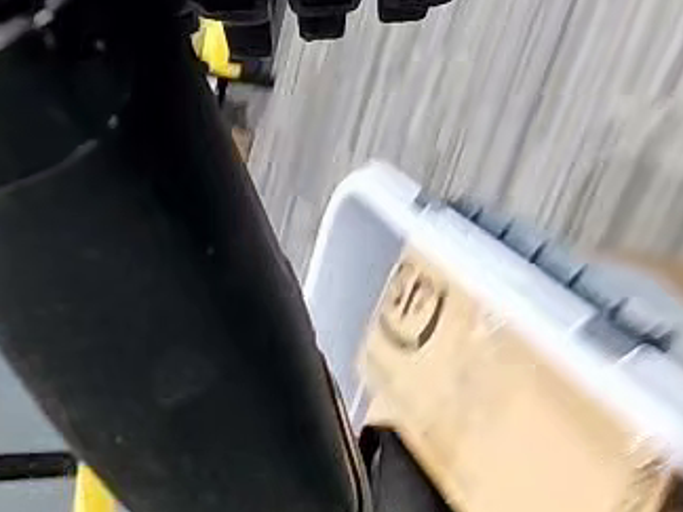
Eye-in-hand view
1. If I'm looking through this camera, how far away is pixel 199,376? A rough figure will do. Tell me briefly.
Pixel 199,376 has a depth from the camera of 76 mm.
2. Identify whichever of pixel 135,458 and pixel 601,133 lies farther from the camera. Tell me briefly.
Measured from the camera, the farther of pixel 135,458 and pixel 601,133 is pixel 601,133.
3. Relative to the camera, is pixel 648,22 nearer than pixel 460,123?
yep
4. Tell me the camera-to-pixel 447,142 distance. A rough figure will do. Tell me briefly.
In camera coordinates, pixel 447,142 has a depth of 1240 mm.
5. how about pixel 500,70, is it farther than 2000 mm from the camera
nope
